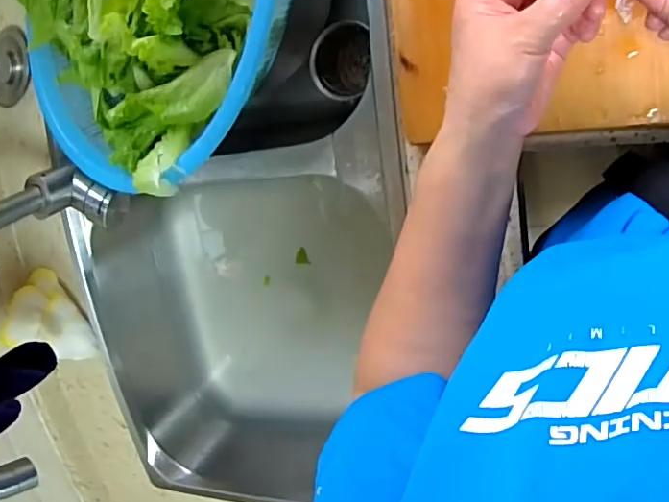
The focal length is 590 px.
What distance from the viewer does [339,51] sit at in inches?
22.67

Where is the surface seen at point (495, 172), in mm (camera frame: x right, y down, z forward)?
(88, -43, 315)

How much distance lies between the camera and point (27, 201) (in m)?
0.479

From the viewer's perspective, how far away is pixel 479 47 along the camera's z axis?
0.280 meters

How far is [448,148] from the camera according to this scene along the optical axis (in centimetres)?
30.9

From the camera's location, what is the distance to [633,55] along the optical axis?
0.334m

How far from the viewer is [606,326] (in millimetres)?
230

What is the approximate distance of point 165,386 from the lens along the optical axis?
70.9cm

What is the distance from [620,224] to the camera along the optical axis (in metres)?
0.329

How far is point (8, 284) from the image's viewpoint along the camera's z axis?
629 millimetres
